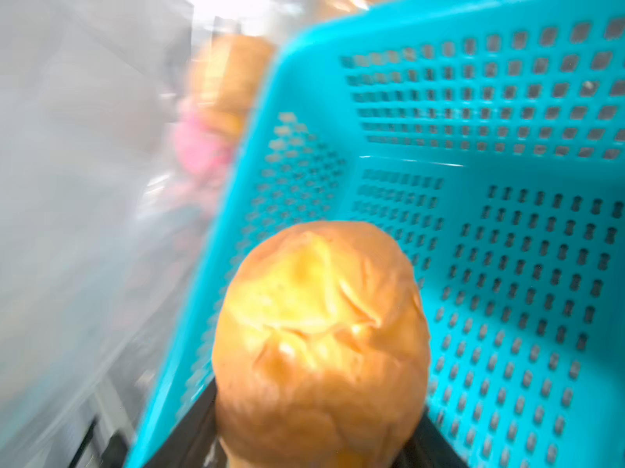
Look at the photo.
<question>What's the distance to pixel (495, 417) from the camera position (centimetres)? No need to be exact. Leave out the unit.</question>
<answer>16</answer>
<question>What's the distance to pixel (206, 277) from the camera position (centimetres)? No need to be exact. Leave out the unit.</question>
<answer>17</answer>
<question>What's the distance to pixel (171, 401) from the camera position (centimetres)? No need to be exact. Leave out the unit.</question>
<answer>17</answer>
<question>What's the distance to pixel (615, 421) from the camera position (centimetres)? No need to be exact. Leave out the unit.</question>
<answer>14</answer>
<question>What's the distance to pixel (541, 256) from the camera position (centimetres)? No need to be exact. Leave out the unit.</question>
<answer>17</answer>
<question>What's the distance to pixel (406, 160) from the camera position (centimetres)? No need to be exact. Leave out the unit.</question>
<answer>23</answer>
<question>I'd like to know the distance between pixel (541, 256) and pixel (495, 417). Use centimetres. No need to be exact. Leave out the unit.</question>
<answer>10</answer>
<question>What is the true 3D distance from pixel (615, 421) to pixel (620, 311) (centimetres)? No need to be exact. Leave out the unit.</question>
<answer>5</answer>
